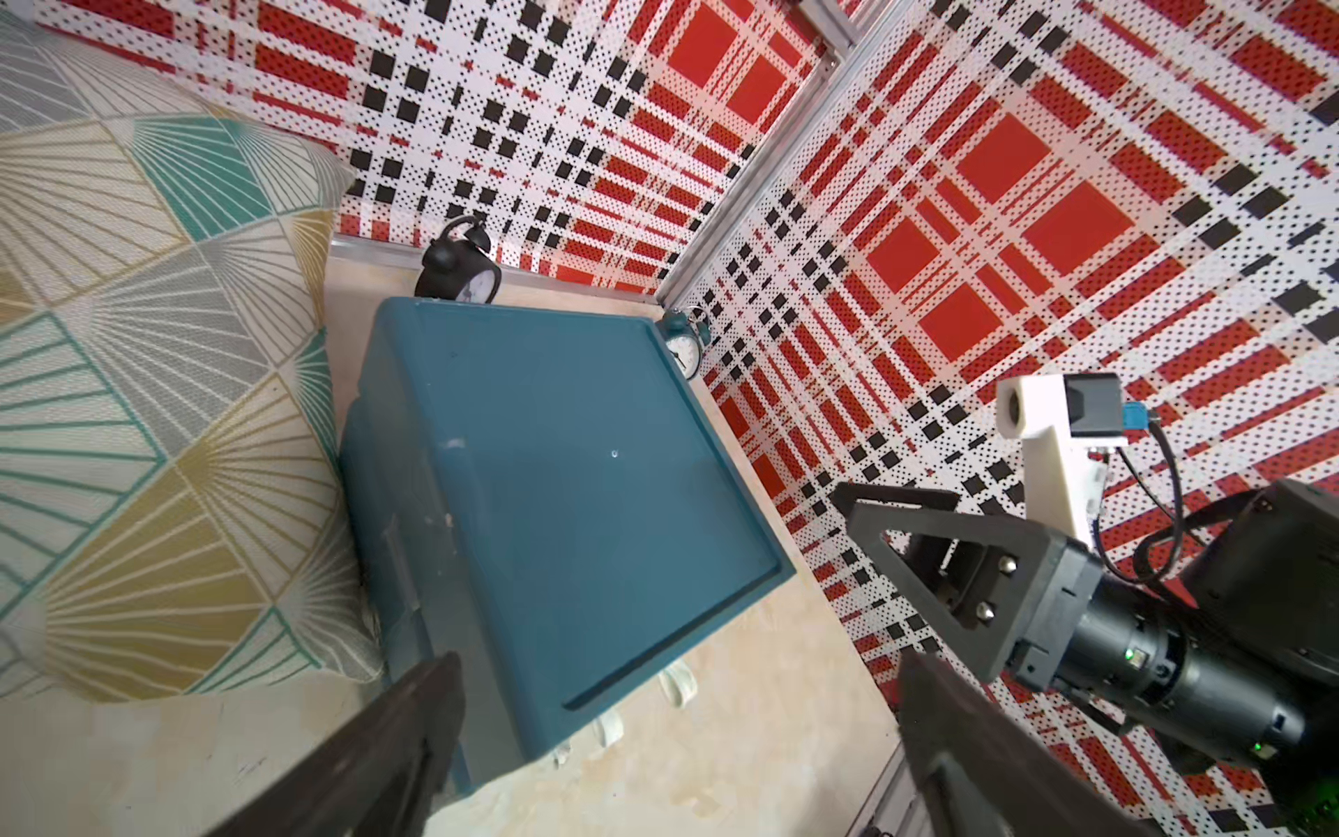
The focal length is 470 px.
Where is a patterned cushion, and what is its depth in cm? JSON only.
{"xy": [178, 568], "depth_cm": 21.6}
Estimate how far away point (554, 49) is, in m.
0.506
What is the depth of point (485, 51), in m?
0.480
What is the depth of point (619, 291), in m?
0.841
